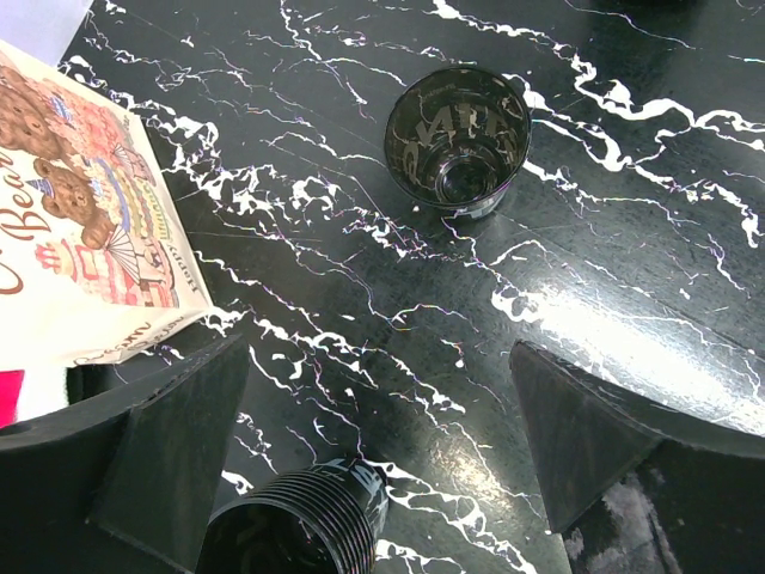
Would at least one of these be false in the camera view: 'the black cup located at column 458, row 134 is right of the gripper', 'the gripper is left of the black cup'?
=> No.
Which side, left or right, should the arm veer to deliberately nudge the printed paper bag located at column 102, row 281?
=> Left.
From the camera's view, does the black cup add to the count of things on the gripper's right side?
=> Yes.
